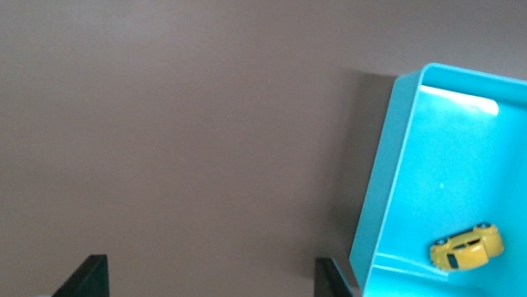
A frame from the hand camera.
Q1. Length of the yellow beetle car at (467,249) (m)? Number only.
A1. 0.103

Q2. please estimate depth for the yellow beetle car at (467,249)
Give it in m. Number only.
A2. 0.514

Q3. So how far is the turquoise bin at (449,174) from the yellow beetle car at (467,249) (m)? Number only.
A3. 0.112

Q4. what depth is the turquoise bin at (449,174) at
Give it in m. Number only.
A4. 0.537

